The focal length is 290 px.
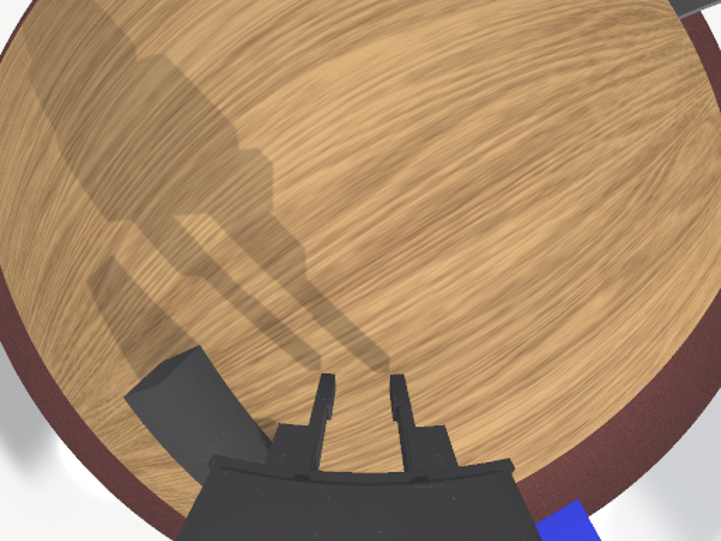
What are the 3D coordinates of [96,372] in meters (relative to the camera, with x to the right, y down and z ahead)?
(-0.217, 0.084, 0.153)

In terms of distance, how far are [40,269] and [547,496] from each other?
10.135 ft

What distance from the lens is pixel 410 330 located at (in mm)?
135

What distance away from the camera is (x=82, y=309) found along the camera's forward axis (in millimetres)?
140

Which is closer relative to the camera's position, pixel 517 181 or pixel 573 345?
pixel 517 181

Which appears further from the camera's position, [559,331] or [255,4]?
[559,331]

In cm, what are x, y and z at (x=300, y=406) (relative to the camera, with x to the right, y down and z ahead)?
(-3.4, 7.7, 14.8)

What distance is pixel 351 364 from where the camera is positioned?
0.140 m

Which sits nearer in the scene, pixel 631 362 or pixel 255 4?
pixel 255 4

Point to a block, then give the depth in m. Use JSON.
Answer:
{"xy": [196, 414], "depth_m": 0.113}

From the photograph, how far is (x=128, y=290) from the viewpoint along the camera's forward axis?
0.134m

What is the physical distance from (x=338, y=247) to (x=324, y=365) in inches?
2.42

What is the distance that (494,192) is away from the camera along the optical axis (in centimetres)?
11.8

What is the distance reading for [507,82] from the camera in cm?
10.4

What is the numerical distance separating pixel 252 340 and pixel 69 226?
0.534 feet

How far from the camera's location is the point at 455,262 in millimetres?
126

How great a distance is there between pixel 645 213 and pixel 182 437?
0.299 meters

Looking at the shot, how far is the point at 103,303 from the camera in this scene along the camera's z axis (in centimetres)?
13.7
